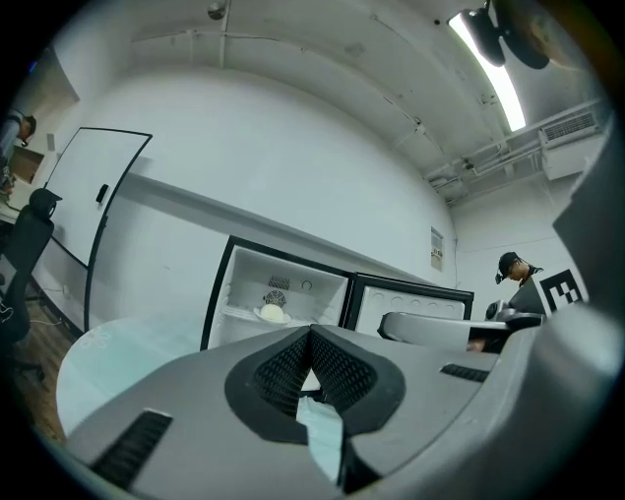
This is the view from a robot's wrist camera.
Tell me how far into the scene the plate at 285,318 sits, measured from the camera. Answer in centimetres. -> 47 cm
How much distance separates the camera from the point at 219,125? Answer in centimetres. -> 82 cm
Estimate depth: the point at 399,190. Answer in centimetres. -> 146 cm
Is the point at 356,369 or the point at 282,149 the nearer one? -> the point at 356,369
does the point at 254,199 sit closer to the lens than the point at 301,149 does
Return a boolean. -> true
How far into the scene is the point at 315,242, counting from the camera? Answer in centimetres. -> 112 cm
